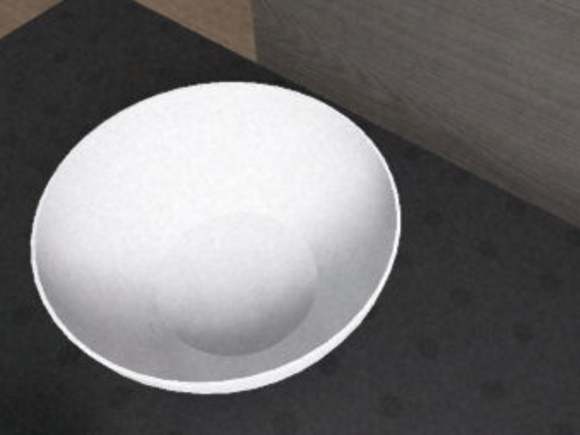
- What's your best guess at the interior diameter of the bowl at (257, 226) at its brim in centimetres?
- ~15.8 centimetres
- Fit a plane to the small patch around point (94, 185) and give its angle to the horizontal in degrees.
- ~71°
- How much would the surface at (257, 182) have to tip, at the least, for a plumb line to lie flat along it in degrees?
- ~38°
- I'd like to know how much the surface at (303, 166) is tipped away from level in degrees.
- ~60°
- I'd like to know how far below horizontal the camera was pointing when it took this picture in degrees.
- ~56°
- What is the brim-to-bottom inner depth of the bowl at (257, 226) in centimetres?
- ~6.9 centimetres
